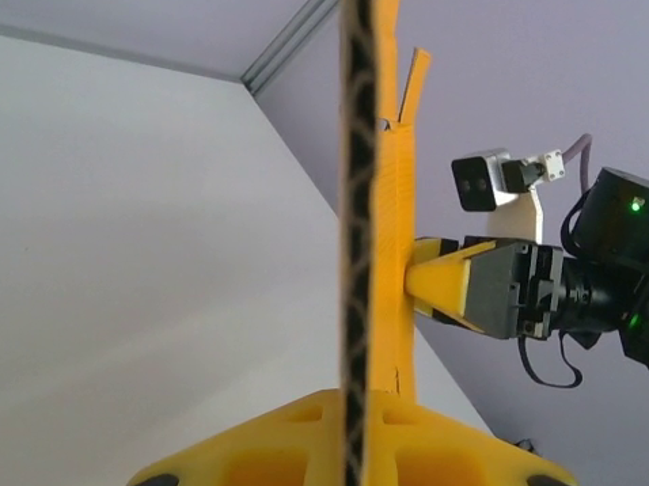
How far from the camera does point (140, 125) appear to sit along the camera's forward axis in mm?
602

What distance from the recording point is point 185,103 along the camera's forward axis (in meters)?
0.707

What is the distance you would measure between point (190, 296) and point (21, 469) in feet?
0.691

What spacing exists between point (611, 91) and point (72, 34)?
0.671 meters

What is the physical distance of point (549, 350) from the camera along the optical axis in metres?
0.763

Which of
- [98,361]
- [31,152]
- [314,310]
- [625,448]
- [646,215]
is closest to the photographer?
[646,215]

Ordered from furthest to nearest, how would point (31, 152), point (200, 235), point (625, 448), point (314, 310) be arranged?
1. point (625, 448)
2. point (314, 310)
3. point (200, 235)
4. point (31, 152)

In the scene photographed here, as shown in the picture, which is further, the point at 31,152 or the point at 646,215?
the point at 31,152

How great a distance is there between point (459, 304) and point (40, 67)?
0.481 metres

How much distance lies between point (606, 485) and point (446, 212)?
0.446 m

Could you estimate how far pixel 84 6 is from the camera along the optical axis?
1.895 ft

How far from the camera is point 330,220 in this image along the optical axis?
82.1 cm

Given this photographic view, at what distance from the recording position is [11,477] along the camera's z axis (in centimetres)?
30.7

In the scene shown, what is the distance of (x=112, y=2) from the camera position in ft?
1.954

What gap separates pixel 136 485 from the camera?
0.210 ft

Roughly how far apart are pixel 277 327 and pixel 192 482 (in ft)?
1.665

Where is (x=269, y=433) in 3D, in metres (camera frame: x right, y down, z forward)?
(-0.008, 0.027, 0.075)

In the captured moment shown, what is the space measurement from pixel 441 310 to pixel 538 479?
25.0 cm

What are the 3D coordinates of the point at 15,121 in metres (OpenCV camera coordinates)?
(-0.273, -0.107, 0.465)

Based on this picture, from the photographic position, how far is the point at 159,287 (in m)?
0.479

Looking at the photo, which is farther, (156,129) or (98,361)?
(156,129)

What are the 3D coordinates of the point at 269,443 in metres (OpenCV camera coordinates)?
(-0.007, 0.027, 0.073)

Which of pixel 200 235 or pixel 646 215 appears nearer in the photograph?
pixel 646 215
